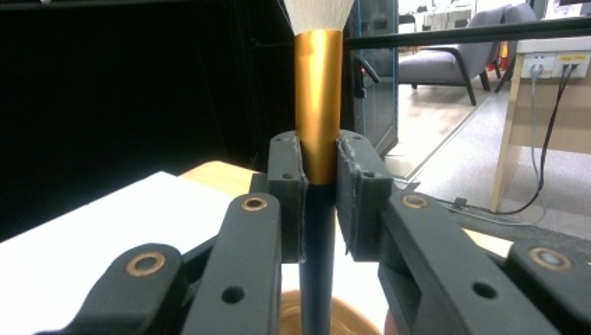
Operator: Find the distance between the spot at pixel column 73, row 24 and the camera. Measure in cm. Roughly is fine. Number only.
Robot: 90
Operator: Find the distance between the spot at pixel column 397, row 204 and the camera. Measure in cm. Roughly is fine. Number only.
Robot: 7
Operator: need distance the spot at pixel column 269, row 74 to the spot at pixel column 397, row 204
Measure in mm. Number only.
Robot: 1378
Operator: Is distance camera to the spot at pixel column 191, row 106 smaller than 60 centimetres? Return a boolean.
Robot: False
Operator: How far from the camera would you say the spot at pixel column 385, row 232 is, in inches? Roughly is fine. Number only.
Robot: 3
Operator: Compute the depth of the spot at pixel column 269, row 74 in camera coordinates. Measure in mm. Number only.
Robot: 1376
